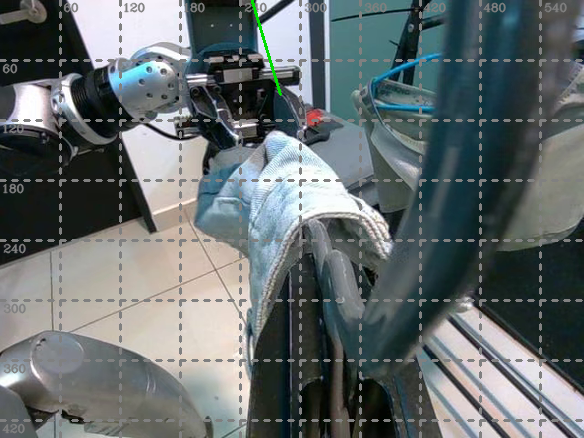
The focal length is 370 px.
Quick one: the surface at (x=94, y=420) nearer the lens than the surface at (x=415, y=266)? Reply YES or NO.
NO

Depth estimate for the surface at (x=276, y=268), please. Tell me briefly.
Roughly 10.2 centimeters.

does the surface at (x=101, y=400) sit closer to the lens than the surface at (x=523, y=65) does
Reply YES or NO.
NO

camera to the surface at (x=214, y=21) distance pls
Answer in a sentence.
The camera is 24.8 centimeters from the surface at (x=214, y=21).

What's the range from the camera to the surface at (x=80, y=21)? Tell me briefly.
Close to 111.4 centimeters.

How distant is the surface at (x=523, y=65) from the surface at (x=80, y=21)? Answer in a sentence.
That's roughly 137.3 centimeters.

